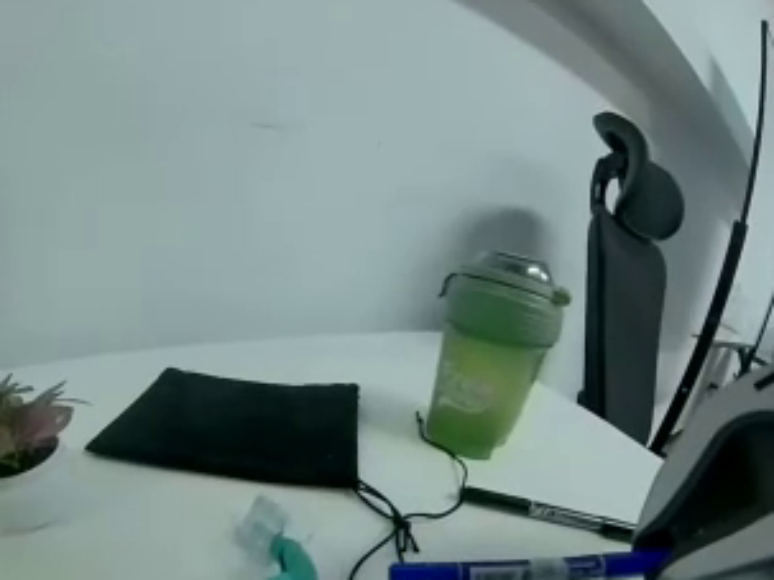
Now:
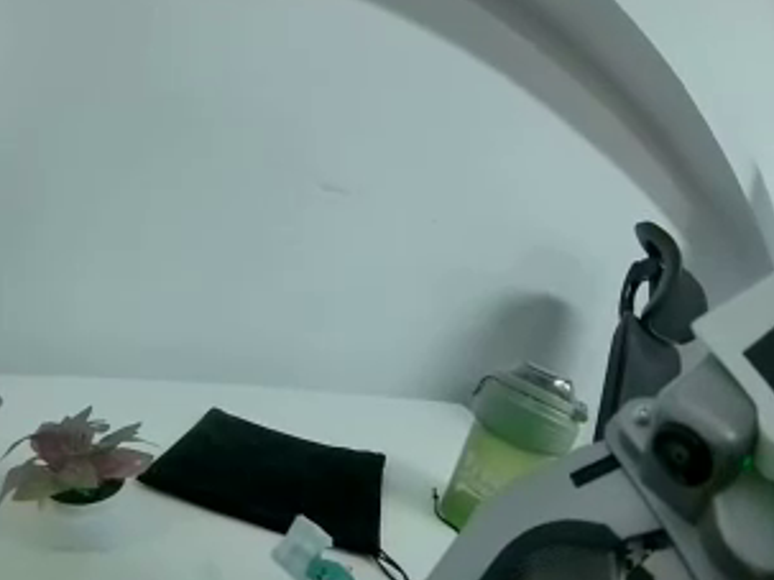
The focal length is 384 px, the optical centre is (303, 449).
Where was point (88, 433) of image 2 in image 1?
[10, 398]
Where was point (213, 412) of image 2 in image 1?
[168, 372]
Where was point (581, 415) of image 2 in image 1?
[562, 298]
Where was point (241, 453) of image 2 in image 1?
[199, 407]
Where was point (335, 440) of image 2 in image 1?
[302, 379]
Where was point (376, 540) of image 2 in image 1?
[354, 472]
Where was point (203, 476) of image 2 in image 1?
[158, 437]
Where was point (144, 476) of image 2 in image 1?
[93, 445]
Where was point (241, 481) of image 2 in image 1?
[199, 432]
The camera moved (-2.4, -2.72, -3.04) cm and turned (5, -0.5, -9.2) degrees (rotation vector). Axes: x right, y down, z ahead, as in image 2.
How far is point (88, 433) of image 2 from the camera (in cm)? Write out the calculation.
In image 1: (10, 398)
Lens distortion: too large to triangulate
Estimated depth ≈ 20.4 cm
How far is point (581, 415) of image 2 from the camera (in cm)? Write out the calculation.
In image 1: (562, 298)
Lens distortion: too large to triangulate
Estimated depth ≈ 26.1 cm
